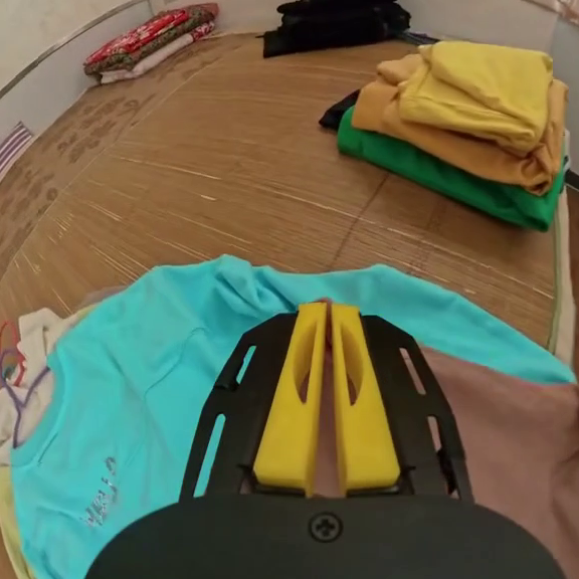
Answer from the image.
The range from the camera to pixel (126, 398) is 26.9 centimeters.
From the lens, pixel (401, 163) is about 37.5 centimeters away.
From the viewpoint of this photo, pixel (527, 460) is 16.7 centimeters away.
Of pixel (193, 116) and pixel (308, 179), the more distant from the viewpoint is pixel (193, 116).
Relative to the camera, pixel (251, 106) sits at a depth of 57.5 centimeters.
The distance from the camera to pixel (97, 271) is 42.9 centimeters.
